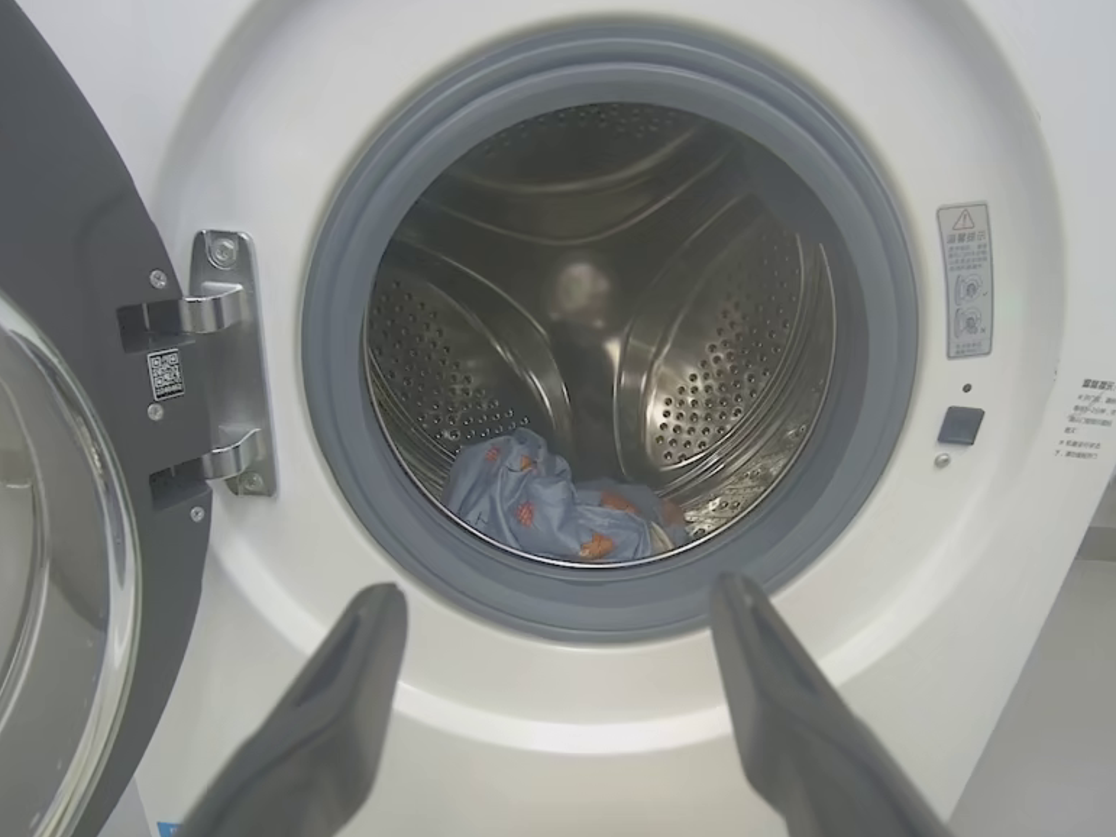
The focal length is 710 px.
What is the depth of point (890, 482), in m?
0.417
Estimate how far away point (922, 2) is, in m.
0.302
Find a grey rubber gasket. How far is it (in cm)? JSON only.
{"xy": [665, 64], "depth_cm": 31.6}
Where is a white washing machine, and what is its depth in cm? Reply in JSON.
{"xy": [831, 238], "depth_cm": 36.2}
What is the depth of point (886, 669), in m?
0.451
